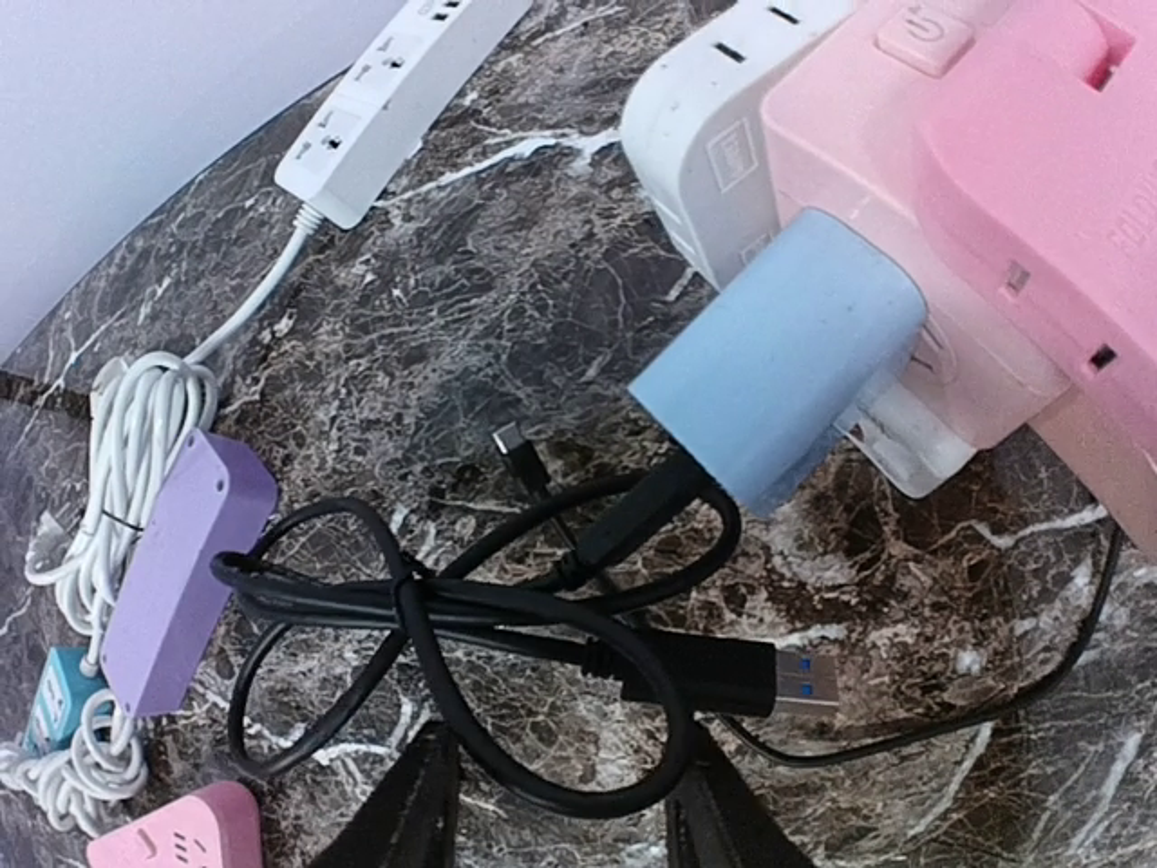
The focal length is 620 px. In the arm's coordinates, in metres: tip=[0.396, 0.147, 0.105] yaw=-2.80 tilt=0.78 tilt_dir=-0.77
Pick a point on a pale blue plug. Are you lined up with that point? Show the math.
Pale blue plug: at (765, 380)
Spot straight below the gripper: (564, 749)
Offset right in the image: about 0.036 m
Offset up in the image: about 0.056 m
Image right, in the arm's axes = (cos(yaw), sin(yaw)) = (cos(-2.80), sin(-2.80)) = (-0.942, -0.335)
Image up, in the arm's axes = (-sin(yaw), cos(yaw)) = (0.335, -0.942)
Move = offset right * image right + offset up * image up = 0.036 * (-0.942, -0.335) + 0.056 * (0.335, -0.942) = (-0.015, -0.065) m
Target = tip + move = (0.396, 0.147) + (-0.015, -0.065) = (0.381, 0.082) m
Distance to move = sqrt((-0.015)^2 + (-0.065)^2) = 0.067 m
Lined up (within 0.02 m)? 0.067 >= 0.02, so no
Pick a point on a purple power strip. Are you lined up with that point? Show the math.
Purple power strip: at (219, 492)
Spot straight below the gripper: (564, 749)
Offset right in the image: about -0.188 m
Offset up in the image: about 0.062 m
Image right, in the arm's axes = (cos(yaw), sin(yaw)) = (cos(-2.80), sin(-2.80)) = (-0.942, -0.335)
Image up, in the arm's axes = (-sin(yaw), cos(yaw)) = (0.335, -0.942)
Move = offset right * image right + offset up * image up = -0.188 * (-0.942, -0.335) + 0.062 * (0.335, -0.942) = (0.198, 0.005) m
Target = tip + move = (0.396, 0.147) + (0.198, 0.005) = (0.594, 0.152) m
Distance to move = sqrt(0.198^2 + 0.005^2) = 0.198 m
Lined up (within 0.02 m)? 0.198 >= 0.02, so no
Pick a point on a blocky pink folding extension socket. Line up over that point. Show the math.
Blocky pink folding extension socket: at (206, 830)
Spot straight below the gripper: (564, 749)
Offset right in the image: about -0.205 m
Offset up in the image: about -0.095 m
Image right, in the arm's axes = (cos(yaw), sin(yaw)) = (cos(-2.80), sin(-2.80)) = (-0.942, -0.335)
Image up, in the arm's axes = (-sin(yaw), cos(yaw)) = (0.335, -0.942)
Move = offset right * image right + offset up * image up = -0.205 * (-0.942, -0.335) + (-0.095) * (0.335, -0.942) = (0.161, 0.158) m
Target = tip + move = (0.396, 0.147) + (0.161, 0.158) = (0.557, 0.305) m
Distance to move = sqrt(0.161^2 + 0.158^2) = 0.226 m
Already lined up (within 0.02 m)? 0.226 >= 0.02, so no
